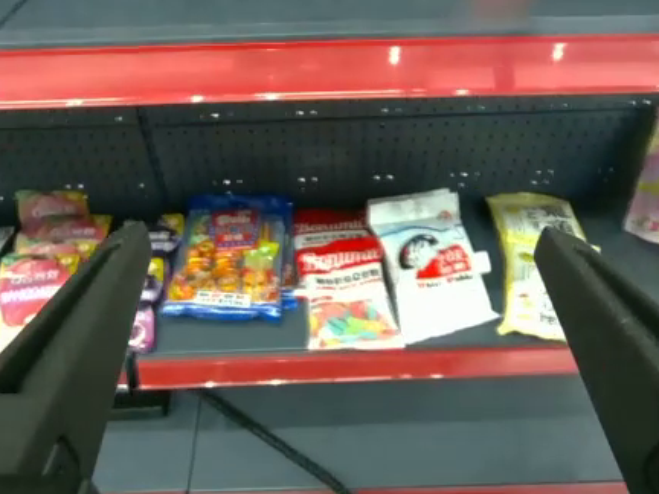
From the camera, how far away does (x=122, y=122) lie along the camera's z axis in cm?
71.4

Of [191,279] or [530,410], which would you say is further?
[530,410]

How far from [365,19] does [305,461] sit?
2.520 ft

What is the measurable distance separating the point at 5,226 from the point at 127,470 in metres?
0.486

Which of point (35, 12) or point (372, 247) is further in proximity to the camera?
point (372, 247)

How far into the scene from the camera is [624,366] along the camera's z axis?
0.092 meters

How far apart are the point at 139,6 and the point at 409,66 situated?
0.720 feet

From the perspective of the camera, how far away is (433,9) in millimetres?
388

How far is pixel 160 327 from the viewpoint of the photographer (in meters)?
0.655

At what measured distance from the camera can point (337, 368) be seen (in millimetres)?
647

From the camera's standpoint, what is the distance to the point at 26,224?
2.595ft

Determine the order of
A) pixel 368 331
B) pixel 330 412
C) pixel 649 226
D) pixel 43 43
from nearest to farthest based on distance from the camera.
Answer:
pixel 43 43 → pixel 368 331 → pixel 649 226 → pixel 330 412

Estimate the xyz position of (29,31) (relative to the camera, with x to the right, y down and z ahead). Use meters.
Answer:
(-0.220, -0.158, 0.363)

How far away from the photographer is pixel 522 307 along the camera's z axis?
26.54 inches

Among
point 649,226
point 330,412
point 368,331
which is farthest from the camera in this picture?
point 330,412

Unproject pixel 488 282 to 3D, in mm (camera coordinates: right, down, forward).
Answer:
(226, 53, 724)

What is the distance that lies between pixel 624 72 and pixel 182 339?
54.7 centimetres

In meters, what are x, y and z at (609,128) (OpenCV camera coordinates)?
(0.419, -0.176, 0.775)

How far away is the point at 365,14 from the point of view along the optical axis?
381mm

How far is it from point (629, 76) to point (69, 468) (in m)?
0.427

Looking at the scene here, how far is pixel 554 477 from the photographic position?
36.21 inches

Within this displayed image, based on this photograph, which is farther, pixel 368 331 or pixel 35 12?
pixel 368 331

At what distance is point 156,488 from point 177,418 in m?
0.133
